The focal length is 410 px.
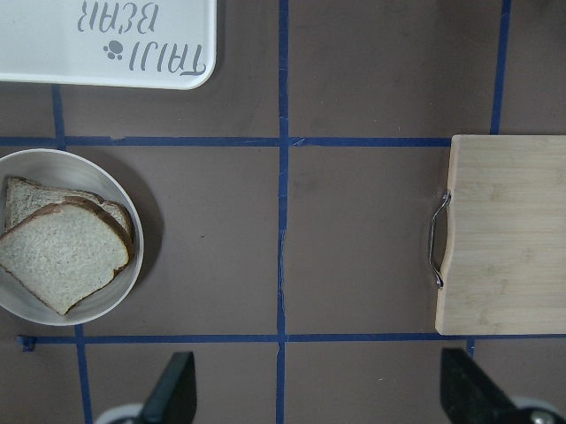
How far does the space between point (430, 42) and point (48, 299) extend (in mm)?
518

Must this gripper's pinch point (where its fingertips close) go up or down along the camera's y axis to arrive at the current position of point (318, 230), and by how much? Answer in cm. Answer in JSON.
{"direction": "up", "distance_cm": 3.6}

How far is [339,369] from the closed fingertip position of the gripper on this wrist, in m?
0.385

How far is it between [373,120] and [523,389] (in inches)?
15.74

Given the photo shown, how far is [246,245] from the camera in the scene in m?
0.478

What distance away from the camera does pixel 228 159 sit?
1.500 ft

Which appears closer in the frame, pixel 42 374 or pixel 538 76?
pixel 538 76

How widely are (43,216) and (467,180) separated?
1.500 feet

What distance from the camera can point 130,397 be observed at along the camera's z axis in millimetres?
513

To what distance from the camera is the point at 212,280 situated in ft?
1.593

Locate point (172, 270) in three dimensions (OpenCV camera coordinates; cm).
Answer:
(-13.7, 7.3, 48.2)

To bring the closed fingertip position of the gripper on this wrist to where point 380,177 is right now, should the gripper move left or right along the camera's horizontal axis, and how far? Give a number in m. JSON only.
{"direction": "right", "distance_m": 0.095}

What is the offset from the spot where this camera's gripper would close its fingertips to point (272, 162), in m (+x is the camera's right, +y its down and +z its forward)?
(-0.028, -0.112, 0.300)

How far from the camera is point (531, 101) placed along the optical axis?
45.4 centimetres

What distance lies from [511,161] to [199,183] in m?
0.349

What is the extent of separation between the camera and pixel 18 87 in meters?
0.435

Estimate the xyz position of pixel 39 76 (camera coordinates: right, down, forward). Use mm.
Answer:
(-263, -141, 430)

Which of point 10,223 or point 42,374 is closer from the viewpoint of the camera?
point 10,223

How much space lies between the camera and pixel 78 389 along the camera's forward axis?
509 mm

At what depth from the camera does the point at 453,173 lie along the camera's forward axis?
45.5 cm

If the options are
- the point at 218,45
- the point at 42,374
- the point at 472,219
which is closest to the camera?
the point at 218,45

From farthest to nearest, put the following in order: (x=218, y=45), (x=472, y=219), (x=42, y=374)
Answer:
(x=42, y=374)
(x=472, y=219)
(x=218, y=45)

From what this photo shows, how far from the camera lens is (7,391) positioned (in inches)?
19.95

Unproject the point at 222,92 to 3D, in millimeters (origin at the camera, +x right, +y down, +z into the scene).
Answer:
(-71, -127, 442)

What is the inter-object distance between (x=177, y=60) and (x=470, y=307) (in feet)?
1.431

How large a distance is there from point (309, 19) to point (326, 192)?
0.185m
